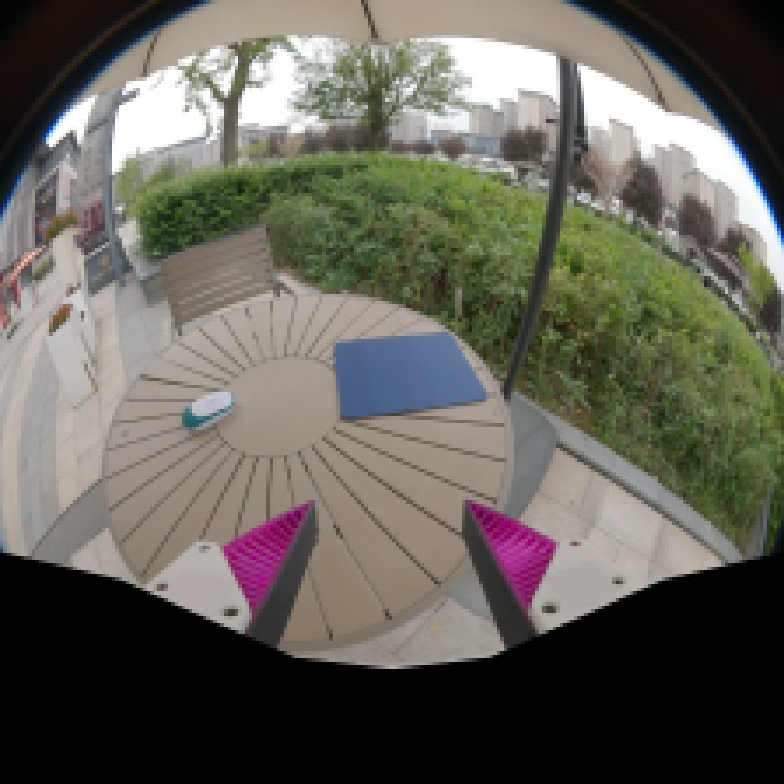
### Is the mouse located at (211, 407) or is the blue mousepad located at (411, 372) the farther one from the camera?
The blue mousepad

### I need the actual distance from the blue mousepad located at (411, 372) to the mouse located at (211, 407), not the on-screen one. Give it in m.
0.358 meters

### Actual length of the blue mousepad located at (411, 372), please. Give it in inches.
10.2 inches

